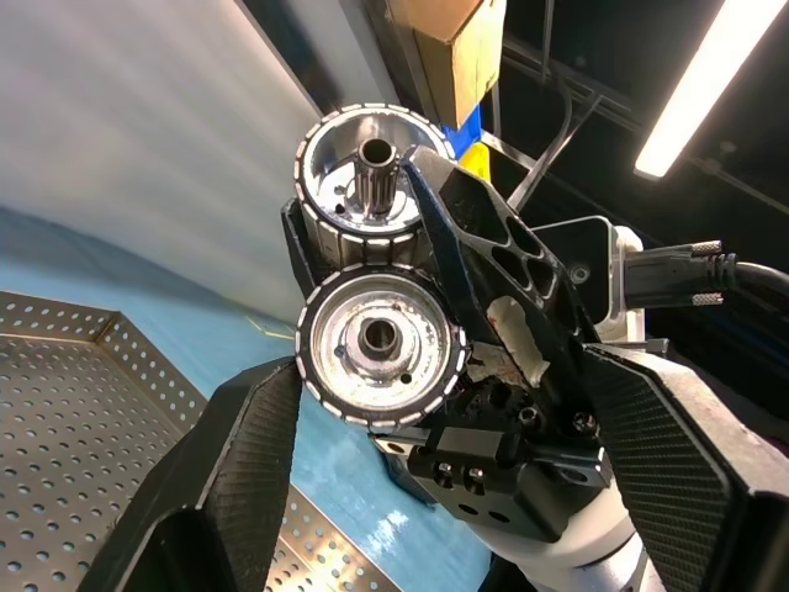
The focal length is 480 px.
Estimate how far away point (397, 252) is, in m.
0.102
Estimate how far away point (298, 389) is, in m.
0.109
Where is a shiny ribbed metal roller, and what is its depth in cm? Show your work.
Location: (360, 210)
Opposite edges: (369, 103), (380, 261)
Size in the image = √((380 - 369)² + (261 - 103)²) = 158 px
True size ≈ 3.4 cm
Distance = focal length × true size / size in the image = 480 × 3.4 / 158 = 10.3 cm
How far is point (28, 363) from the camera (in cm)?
36.6
